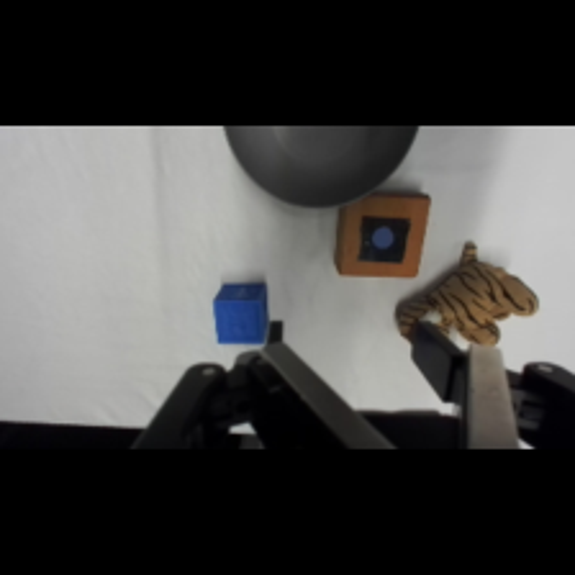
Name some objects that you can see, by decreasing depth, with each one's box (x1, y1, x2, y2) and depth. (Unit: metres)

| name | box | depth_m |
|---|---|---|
| blue cube | [213, 285, 270, 344] | 0.362 |
| dark gray bowl | [226, 126, 418, 208] | 0.343 |
| tiger plush toy | [398, 244, 539, 347] | 0.337 |
| orange wooden block | [336, 193, 431, 277] | 0.337 |

